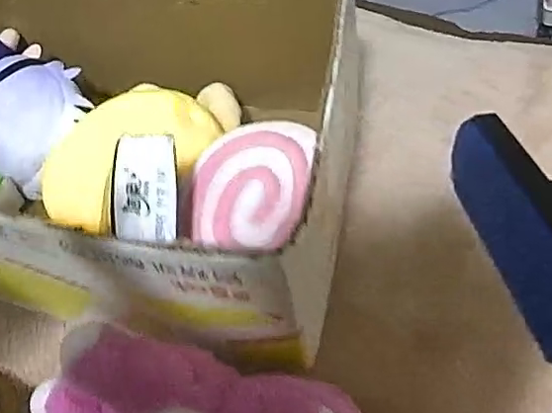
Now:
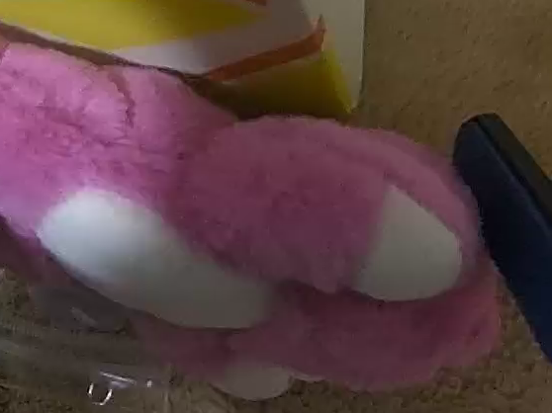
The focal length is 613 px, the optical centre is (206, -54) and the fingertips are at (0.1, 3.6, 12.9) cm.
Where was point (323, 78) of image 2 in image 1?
[297, 350]
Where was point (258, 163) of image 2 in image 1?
[260, 396]
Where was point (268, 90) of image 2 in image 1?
[261, 359]
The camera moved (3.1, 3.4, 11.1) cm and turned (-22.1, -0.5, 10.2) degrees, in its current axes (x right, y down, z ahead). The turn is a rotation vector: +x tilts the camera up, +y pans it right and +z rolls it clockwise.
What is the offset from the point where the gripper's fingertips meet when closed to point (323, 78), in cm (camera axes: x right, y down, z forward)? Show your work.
Match in image 1: (297, 350)
Lens distortion: too large to triangulate
Estimated depth ≈ 11.2 cm
Right of the camera = (x - centre x) * depth / focal length = (323 - 206) * 11.2 / 613 = 2.1 cm
Down from the camera = (y - centre y) * depth / focal length = (78 - (-54)) * 11.2 / 613 = 2.4 cm
From the fingertips = (right, down, depth) - fingertips = (2.1, 2.4, 11.2) - (0.1, 3.6, 12.9) = (2.0, -1.2, -1.7) cm
Would closing now pinch that exact spot? maybe
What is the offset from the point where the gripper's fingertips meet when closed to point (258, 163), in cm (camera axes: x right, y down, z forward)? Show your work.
Match in image 1: (260, 396)
Lens distortion: too large to triangulate
Estimated depth ≈ 8.5 cm
Right of the camera = (x - centre x) * depth / focal length = (258 - 206) * 8.5 / 613 = 0.7 cm
Down from the camera = (y - centre y) * depth / focal length = (163 - (-54)) * 8.5 / 613 = 3.0 cm
From the fingertips = (right, down, depth) - fingertips = (0.7, 3.0, 8.5) - (0.1, 3.6, 12.9) = (0.6, -0.6, -4.4) cm
Would closing now pinch that exact spot? maybe
